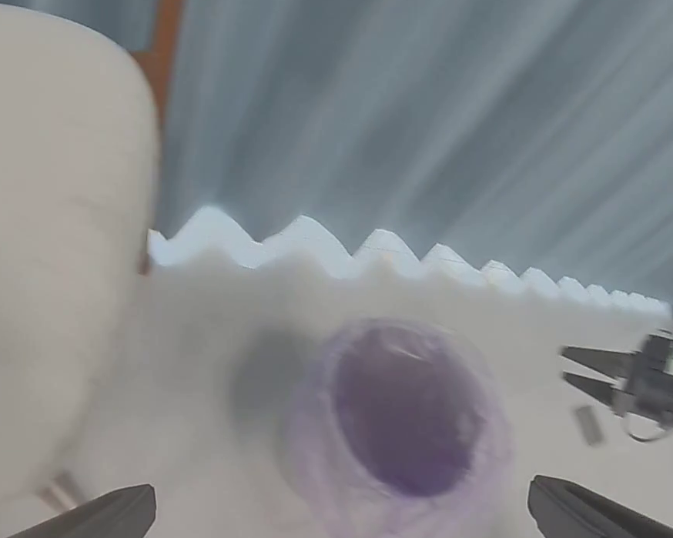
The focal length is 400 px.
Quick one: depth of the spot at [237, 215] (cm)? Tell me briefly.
About 74.4 cm from the camera.
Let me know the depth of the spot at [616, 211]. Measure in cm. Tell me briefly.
About 93.1 cm from the camera.
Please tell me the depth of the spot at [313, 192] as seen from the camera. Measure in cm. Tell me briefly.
75.9 cm or so.
